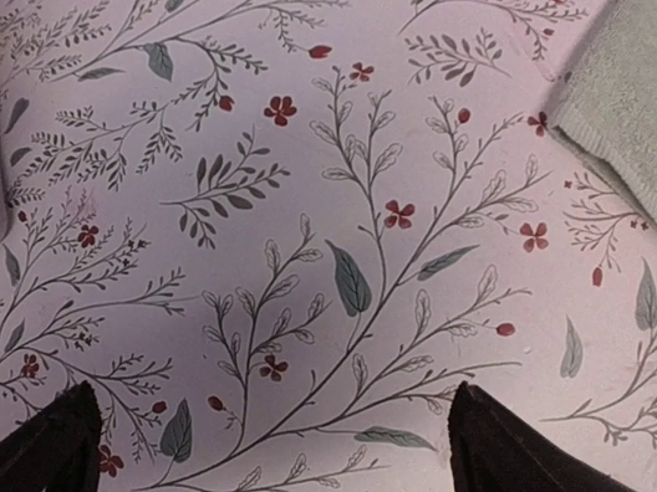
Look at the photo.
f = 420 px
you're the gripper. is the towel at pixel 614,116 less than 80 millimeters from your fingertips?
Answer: no
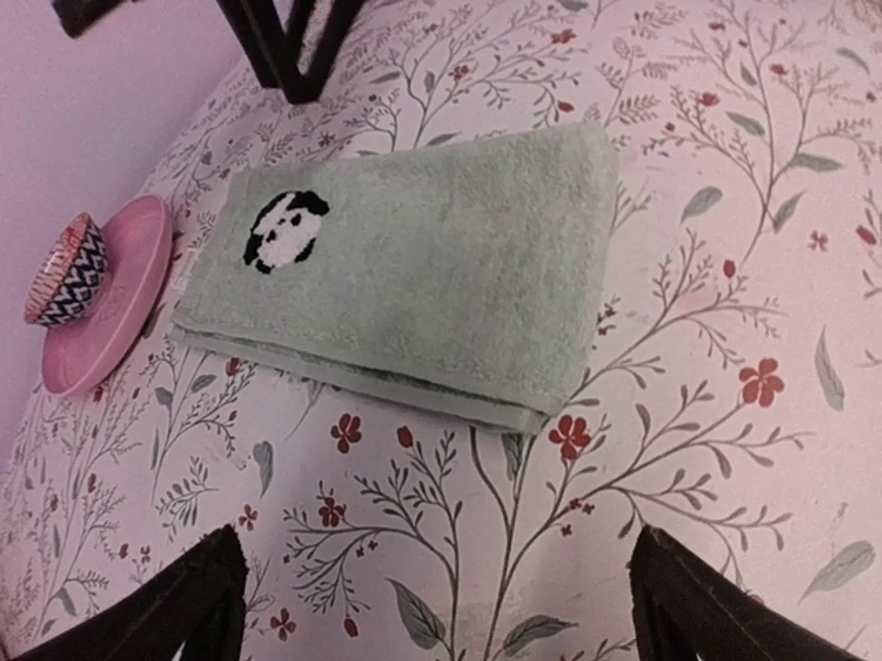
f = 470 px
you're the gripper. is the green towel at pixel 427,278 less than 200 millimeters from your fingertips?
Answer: yes
